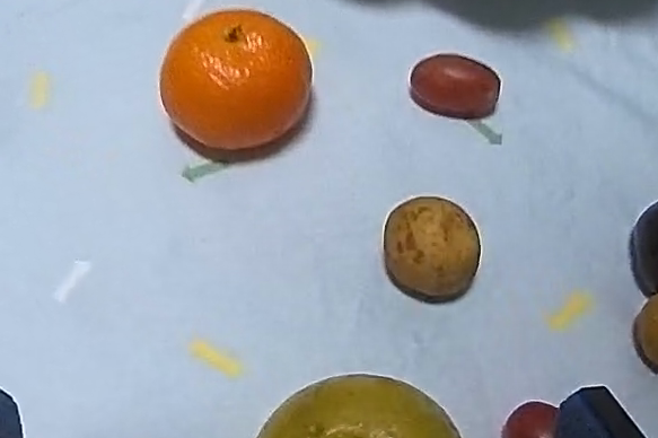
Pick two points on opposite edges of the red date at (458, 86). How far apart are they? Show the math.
True span ~ 3.0 cm
Opposite edges: (410, 75), (499, 97)
Span in the image = sqrt((499 - 410)**2 + (97 - 75)**2) = 92 px
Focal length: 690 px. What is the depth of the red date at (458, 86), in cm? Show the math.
Depth = focal length * true span / span in the image = 690 * 3.0 / 92 = 22.5 cm
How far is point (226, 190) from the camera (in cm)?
20.9
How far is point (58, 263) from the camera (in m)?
0.197
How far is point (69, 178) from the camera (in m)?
0.213
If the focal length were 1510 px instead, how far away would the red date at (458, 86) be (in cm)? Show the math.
Depth = focal length * true span / span in the image = 1510 * 3.0 / 92 = 49.2 cm
